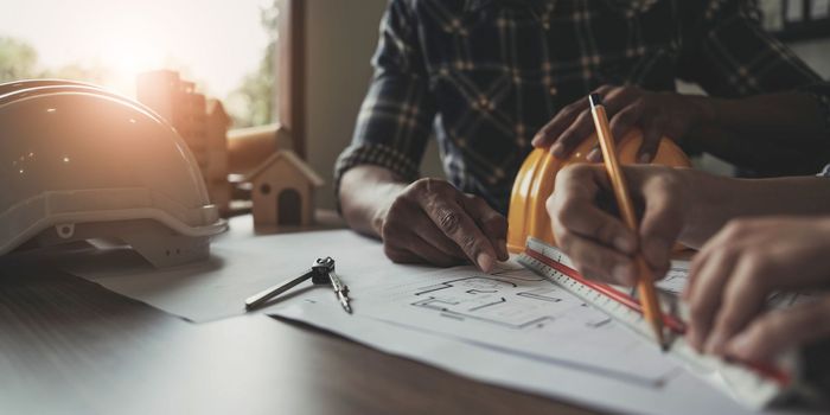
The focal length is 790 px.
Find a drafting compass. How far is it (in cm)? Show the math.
Position in the image: (317, 278)
Edge pixels: (246, 300), (339, 279)
Size in the image = √((339 - 246)² + (300 - 279)²) = 95 px
Physical size ≈ 8.2 cm
Depth = focal length × physical size / size in the image = 790 × 8.2 / 95 = 68.2 cm
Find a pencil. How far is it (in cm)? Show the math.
Position in the image: (626, 217)
Edge pixels: (593, 94), (664, 350)
Size in the image = √((664 - 593)² + (350 - 94)²) = 266 px
Physical size ≈ 17.9 cm
Depth = focal length × physical size / size in the image = 790 × 17.9 / 266 = 53.2 cm
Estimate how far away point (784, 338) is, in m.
0.394
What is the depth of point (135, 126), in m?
0.757
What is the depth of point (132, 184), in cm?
75.1
